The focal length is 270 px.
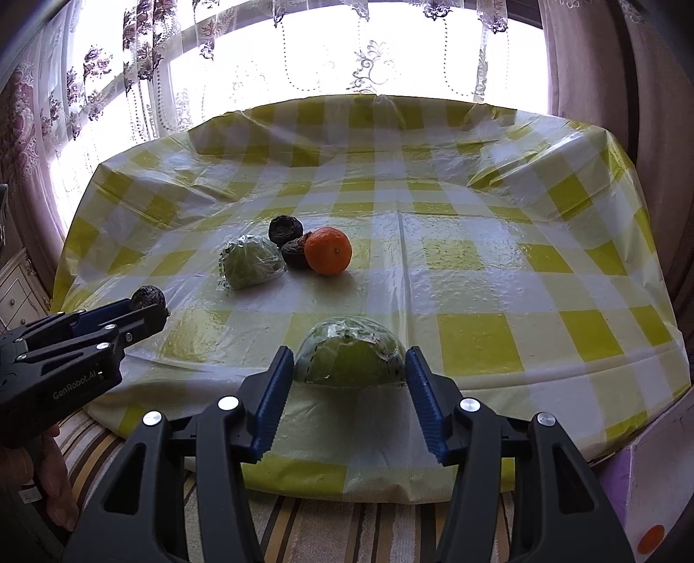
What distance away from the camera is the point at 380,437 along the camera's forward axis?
0.127 m

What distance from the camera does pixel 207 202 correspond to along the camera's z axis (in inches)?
16.77

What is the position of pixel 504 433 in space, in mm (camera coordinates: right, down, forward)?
(48, 45, 63)

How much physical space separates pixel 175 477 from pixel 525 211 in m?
0.451

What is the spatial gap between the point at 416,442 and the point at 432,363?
0.178 ft

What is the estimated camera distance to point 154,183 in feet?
1.195

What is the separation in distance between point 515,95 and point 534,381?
664 mm

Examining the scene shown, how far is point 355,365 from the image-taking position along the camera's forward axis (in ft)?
0.352

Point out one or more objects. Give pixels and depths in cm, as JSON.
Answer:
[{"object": "orange", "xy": [328, 250], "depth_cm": 22.0}, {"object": "wrapped green fruit", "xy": [349, 357], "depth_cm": 10.7}]

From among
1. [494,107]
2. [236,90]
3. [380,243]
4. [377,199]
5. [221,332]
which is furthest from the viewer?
[236,90]

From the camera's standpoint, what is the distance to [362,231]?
302 millimetres

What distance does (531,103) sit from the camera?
0.422 m

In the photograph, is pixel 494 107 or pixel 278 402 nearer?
pixel 278 402

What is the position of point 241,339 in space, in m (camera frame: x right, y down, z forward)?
(-0.082, 0.040, 0.190)

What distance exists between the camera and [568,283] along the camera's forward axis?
0.202 m

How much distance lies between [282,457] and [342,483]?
0.116ft

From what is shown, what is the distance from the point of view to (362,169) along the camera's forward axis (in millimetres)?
478

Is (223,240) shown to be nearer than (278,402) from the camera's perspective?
No
